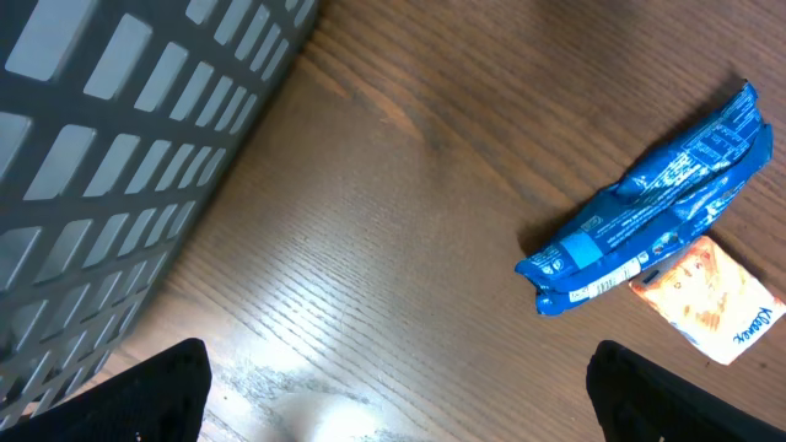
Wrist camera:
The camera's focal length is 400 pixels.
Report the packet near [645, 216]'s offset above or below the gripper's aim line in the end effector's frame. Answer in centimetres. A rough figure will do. down by 4 centimetres
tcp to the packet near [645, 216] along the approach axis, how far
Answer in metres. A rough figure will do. approximately 0.16 metres
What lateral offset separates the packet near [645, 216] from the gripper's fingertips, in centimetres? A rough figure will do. right by 16 centimetres
